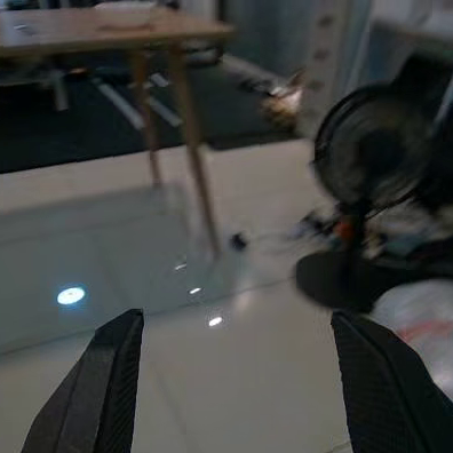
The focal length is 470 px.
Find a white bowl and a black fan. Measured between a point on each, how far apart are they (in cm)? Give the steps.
White bowl: at (126, 15), depth: about 111.5 cm
Black fan: at (373, 141), depth: about 116.9 cm
Offset across the image: about 67.8 cm
Depth offset = 116.9 - 111.5 = 5.4 cm
Straight-line distance = sqrt(offset across the image^2 + depth offset^2) = sqrt(67.8^2 + 5.4^2) = 68.0 cm
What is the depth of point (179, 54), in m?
1.216
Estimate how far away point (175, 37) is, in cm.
108.6
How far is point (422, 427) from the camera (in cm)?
7.2
